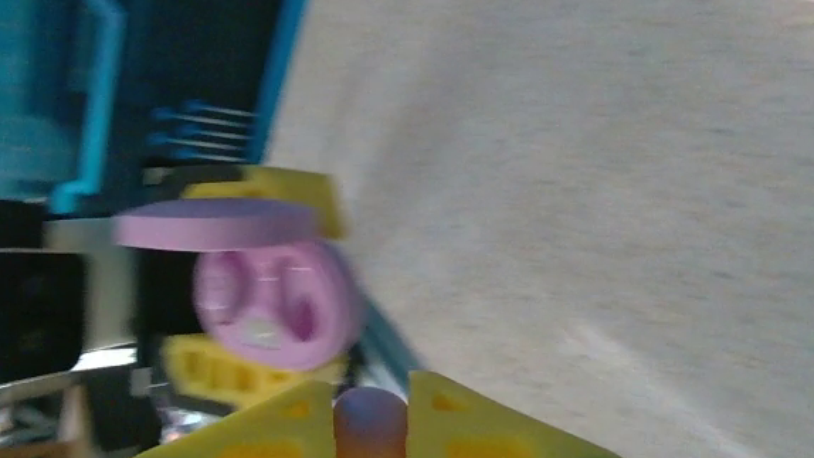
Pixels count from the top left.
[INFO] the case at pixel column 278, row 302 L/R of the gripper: left
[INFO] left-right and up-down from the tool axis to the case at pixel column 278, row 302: 0.025 m left and 0.023 m down
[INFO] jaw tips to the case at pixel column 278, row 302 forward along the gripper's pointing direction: 0.059 m
